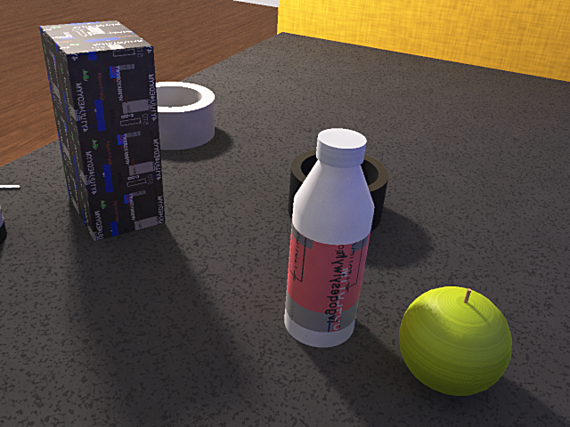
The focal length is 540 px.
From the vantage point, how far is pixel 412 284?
46.3 centimetres

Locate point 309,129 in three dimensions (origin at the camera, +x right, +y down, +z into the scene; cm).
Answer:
(3.3, -11.3, 73.1)

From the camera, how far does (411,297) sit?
0.448 metres

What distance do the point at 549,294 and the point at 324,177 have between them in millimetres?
253

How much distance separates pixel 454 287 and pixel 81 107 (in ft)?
1.008

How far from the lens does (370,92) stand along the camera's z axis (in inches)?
34.41

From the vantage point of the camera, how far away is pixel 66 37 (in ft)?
1.426

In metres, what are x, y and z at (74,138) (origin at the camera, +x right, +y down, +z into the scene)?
(-0.173, -0.062, 0.449)

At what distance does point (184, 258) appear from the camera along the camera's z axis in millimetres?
474

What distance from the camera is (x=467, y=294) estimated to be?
341 millimetres

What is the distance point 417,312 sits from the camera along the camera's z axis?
351 mm

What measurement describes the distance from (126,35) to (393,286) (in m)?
0.306

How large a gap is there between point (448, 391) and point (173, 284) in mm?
225

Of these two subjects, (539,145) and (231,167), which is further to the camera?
(539,145)

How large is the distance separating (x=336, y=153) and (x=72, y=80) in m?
0.218

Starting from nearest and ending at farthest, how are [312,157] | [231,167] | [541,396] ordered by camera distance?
[541,396] < [312,157] < [231,167]

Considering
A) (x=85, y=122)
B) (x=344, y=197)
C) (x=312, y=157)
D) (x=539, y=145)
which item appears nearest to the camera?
(x=344, y=197)

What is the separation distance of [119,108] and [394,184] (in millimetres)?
314

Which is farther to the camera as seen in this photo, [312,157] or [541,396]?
[312,157]

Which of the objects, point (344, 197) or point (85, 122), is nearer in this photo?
point (344, 197)

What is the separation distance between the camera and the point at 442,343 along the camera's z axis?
0.332 metres

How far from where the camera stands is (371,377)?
0.373 m

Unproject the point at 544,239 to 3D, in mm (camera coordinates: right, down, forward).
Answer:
(254, 26, 534)
